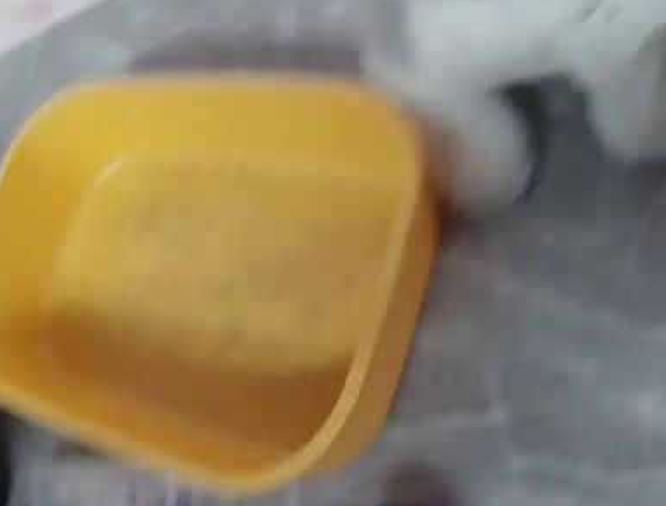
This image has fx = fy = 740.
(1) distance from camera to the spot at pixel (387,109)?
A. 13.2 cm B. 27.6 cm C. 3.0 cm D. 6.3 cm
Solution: B. 27.6 cm
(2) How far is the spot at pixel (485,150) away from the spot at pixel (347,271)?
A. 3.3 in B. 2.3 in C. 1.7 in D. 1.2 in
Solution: A. 3.3 in
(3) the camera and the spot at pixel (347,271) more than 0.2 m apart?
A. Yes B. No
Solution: A. Yes
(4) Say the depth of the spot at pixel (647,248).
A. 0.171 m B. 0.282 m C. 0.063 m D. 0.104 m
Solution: B. 0.282 m
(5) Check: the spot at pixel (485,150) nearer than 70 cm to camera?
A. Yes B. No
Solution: A. Yes
